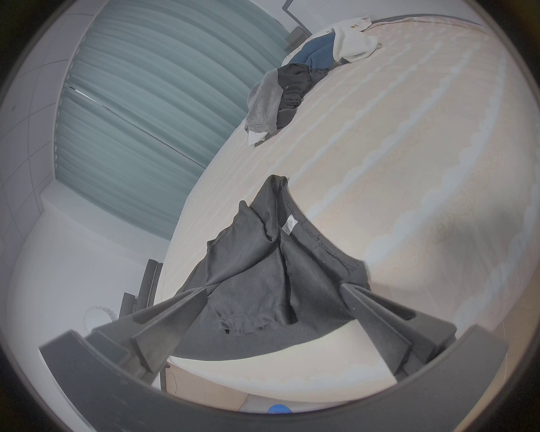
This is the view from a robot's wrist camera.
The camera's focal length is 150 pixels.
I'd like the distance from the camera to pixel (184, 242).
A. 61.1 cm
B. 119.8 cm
A. 61.1 cm
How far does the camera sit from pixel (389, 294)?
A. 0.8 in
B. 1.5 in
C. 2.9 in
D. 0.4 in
C. 2.9 in
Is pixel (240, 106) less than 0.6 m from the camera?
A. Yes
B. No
B. No
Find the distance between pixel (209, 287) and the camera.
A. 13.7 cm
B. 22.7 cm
B. 22.7 cm
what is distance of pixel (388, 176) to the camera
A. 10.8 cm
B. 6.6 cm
A. 10.8 cm
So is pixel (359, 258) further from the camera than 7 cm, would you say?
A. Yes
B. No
A. Yes
